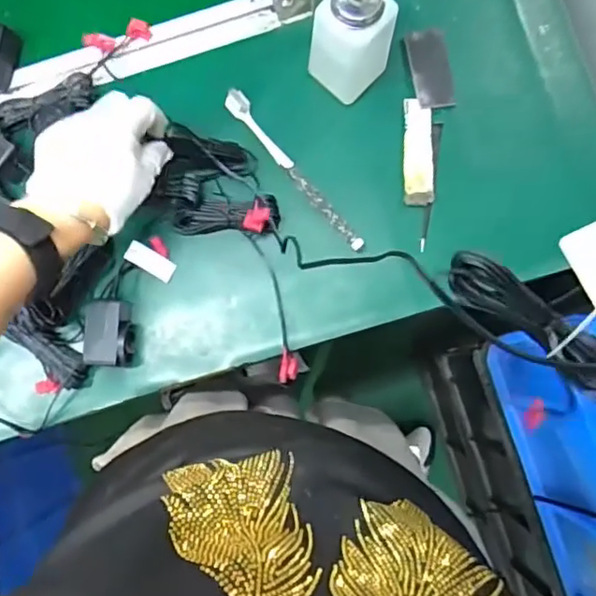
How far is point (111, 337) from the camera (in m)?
0.516
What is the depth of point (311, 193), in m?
0.538
